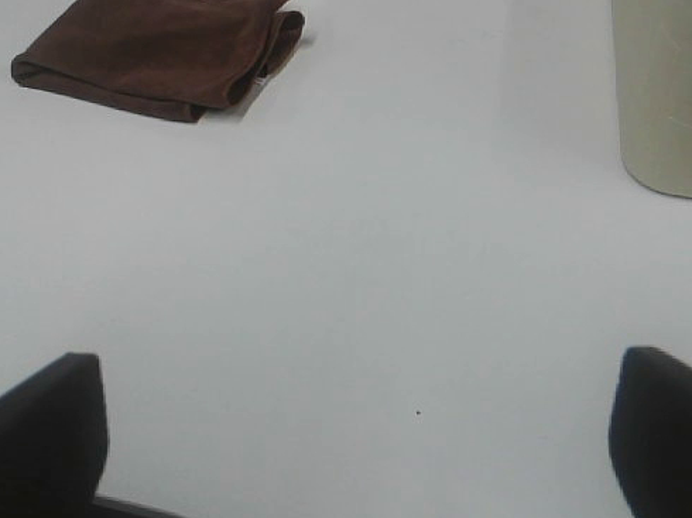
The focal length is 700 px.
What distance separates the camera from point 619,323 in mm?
414

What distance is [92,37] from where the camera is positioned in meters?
0.553

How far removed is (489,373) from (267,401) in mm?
122

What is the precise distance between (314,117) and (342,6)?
0.141 meters

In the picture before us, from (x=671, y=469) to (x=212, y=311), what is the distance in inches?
13.25

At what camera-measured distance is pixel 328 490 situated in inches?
14.05

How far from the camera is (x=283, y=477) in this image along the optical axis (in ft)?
1.182

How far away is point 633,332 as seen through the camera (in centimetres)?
41.0

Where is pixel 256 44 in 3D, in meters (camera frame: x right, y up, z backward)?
(-0.071, 0.169, -0.550)

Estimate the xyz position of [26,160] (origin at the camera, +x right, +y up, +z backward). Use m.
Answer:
(-0.218, 0.068, -0.485)

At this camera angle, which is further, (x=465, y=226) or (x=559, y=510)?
(x=465, y=226)

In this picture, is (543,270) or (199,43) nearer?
(543,270)

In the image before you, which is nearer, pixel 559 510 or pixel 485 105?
pixel 559 510

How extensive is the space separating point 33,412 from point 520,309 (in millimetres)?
353

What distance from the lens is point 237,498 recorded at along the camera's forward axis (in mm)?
354

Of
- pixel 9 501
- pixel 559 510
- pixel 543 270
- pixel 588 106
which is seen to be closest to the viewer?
pixel 9 501

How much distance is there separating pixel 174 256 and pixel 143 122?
12.6 centimetres

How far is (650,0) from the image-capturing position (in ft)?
1.502

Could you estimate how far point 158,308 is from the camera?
0.417 metres

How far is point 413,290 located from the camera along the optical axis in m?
0.426

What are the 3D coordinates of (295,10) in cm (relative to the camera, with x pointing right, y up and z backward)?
(-4.3, 21.2, -59.2)

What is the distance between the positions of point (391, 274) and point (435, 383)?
0.075 m

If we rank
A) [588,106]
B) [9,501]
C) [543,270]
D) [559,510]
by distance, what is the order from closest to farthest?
1. [9,501]
2. [559,510]
3. [543,270]
4. [588,106]
